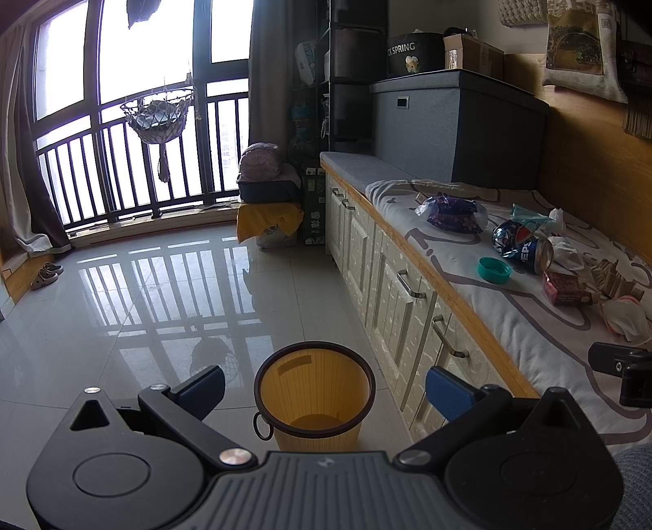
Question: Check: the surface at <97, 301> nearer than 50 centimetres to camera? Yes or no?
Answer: no

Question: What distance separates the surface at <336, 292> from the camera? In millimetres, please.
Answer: I'd say 1320 millimetres.

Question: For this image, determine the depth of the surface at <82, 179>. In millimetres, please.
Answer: 1631 millimetres from the camera.

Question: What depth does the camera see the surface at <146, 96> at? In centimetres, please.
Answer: Roughly 144 centimetres from the viewpoint.

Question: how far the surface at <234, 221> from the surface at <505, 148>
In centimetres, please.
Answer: Estimated: 179 centimetres.

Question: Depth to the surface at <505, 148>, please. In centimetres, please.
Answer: That's 69 centimetres.

